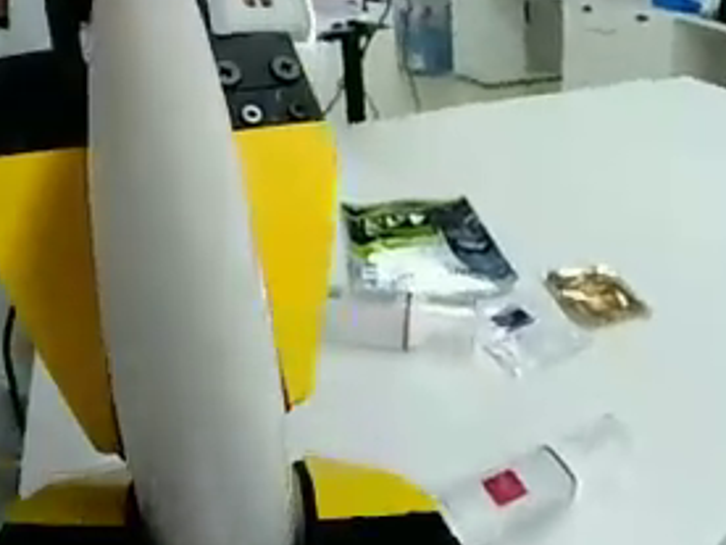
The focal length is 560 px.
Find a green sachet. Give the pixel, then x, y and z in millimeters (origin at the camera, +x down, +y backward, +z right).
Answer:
[427,240], at (-24, -441, 52)

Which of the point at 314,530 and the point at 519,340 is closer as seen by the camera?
the point at 314,530

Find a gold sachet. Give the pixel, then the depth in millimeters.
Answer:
(595, 290), 375 millimeters

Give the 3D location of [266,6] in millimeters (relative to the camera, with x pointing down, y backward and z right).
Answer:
(-55, -105, -18)

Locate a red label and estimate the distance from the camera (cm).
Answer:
(514,488), 21.0 cm

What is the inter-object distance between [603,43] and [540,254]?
2.625 meters

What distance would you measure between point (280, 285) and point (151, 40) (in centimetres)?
4.2

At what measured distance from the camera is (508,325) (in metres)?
0.348

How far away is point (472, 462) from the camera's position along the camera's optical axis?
261 mm

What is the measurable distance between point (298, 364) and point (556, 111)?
0.770 metres

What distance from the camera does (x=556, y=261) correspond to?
0.414m

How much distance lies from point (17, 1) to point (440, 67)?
4183mm

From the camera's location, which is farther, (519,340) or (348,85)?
(348,85)

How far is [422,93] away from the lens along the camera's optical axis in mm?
3616

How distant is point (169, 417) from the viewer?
0.068m

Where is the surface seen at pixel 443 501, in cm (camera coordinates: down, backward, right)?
(9.0, -20.9, 3.6)

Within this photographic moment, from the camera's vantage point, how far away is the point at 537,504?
8.10 inches

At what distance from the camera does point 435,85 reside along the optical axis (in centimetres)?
376.3

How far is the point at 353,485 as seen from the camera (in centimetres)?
9.4
